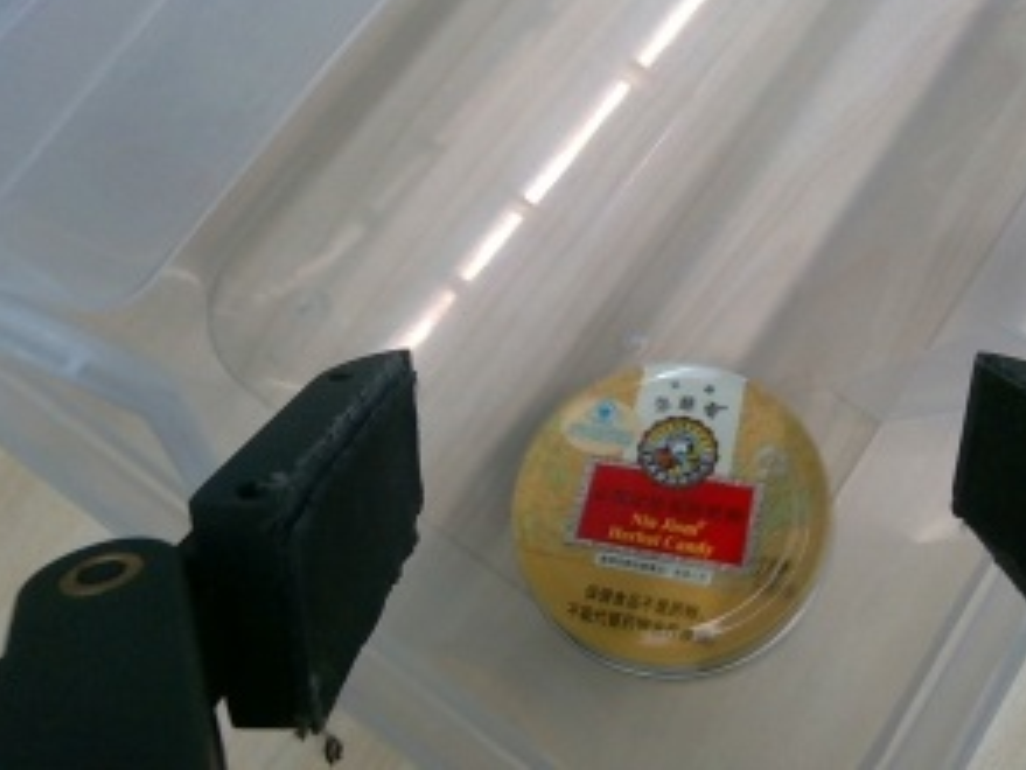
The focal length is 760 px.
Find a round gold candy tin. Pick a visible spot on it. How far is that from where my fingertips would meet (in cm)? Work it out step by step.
Where the fingertips would meet: pixel (688, 400), depth ≈ 11.4 cm
Round gold candy tin: pixel (670, 488), depth ≈ 17.9 cm
Forward = object depth - fingertip depth = 17.9 - 11.4 = 6.5 cm
Right of the fingertips ≈ 0.1 cm
Down from the fingertips ≈ 2.5 cm
Distance = √(forward² + right² + down²) = √(6.5² + 0.1² + 2.5²) = 7.0 cm
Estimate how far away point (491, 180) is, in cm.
21.9
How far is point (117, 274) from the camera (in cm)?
21.1
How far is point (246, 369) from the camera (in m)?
0.21
